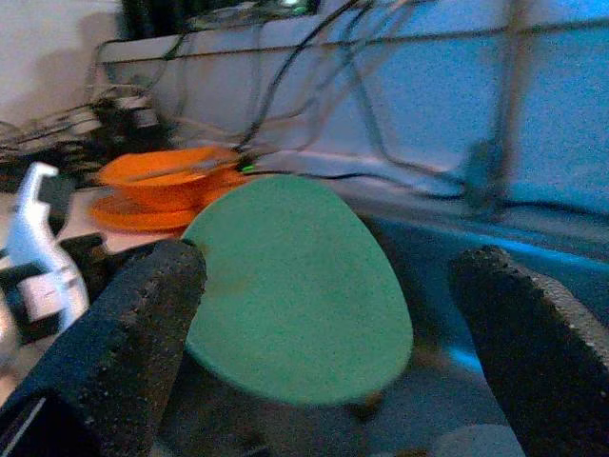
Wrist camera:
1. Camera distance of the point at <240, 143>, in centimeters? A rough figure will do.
Depth: 68cm.
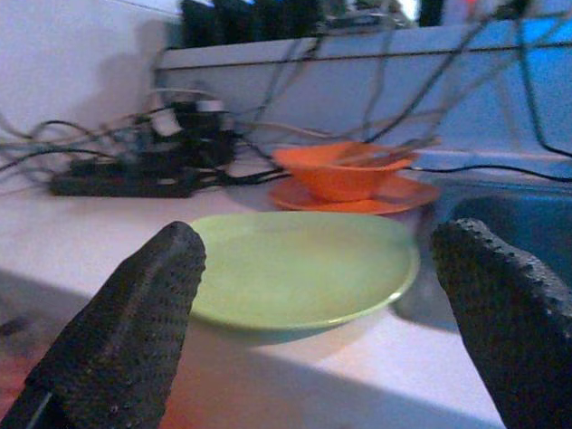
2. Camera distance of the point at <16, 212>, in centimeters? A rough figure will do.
Depth: 52cm.
